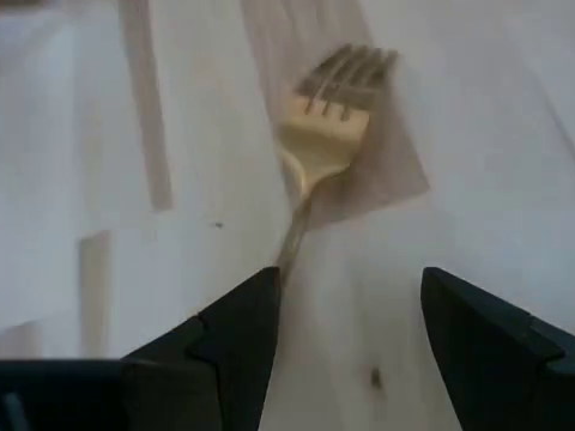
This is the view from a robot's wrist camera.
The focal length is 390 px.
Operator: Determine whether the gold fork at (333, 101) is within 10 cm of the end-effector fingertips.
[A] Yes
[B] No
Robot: A
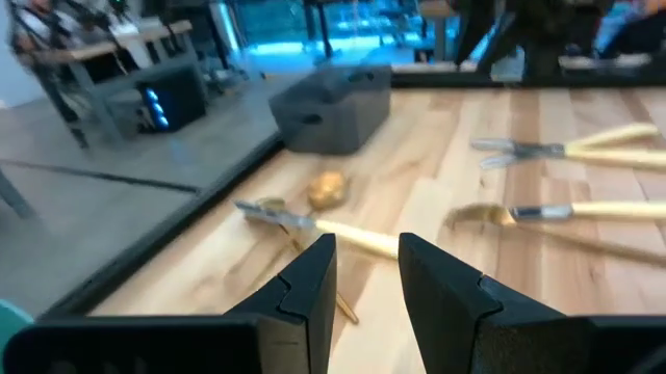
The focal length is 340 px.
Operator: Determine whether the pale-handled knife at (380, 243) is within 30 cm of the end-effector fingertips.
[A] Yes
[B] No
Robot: A
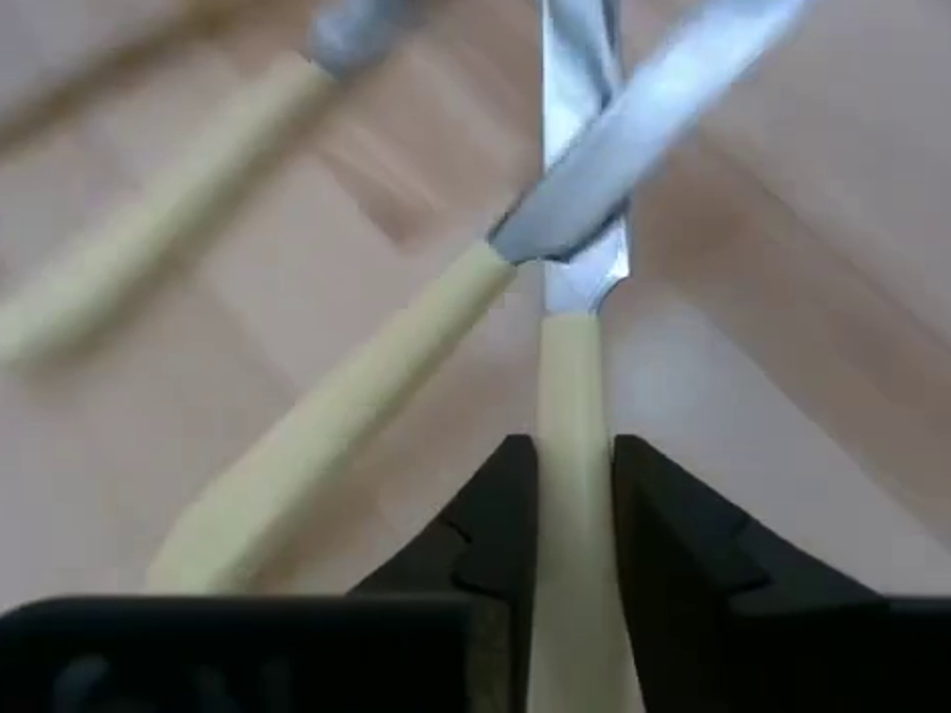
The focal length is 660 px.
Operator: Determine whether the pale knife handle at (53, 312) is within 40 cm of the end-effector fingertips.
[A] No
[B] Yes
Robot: B
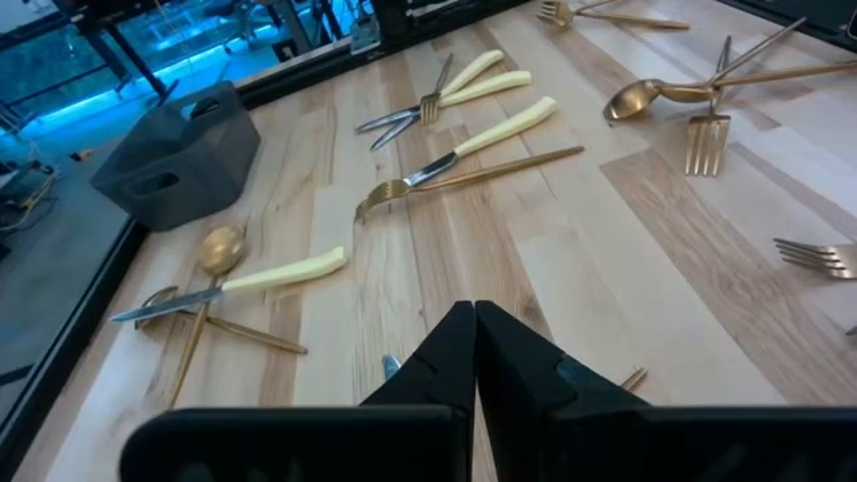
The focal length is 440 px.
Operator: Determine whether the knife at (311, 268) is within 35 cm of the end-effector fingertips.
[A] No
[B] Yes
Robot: B
